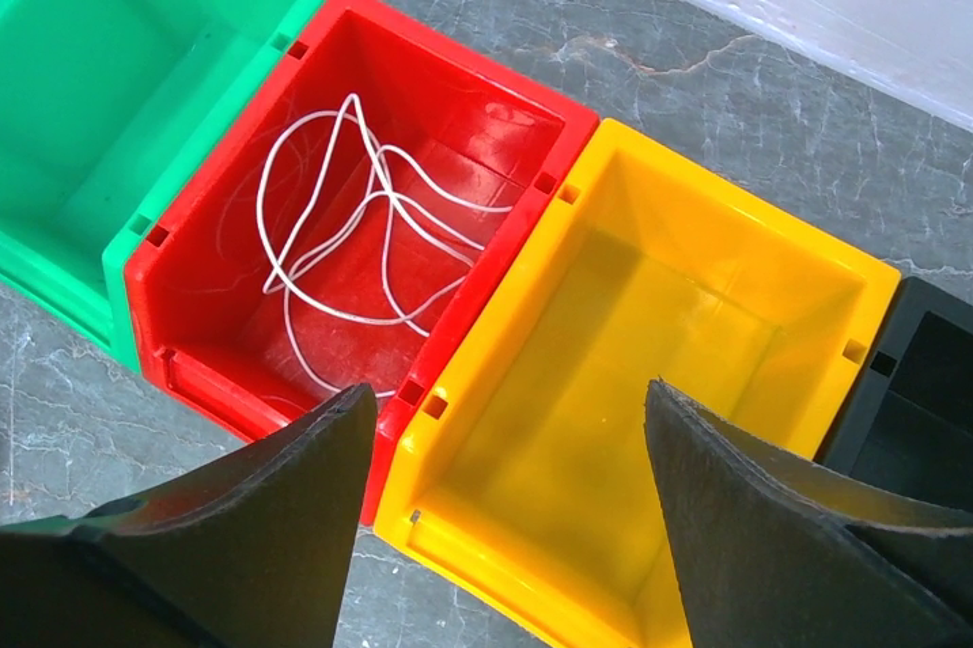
Q: Which side of the yellow bin at 674,284 would you tap to send it toward the middle of the picture, right or left?
[A] left [B] right
A: [B] right
Q: A person stands in front of the camera, facing it. Which of their hands, right or left, is nearer to the black bin at 962,427?
[A] left [B] right
A: [A] left
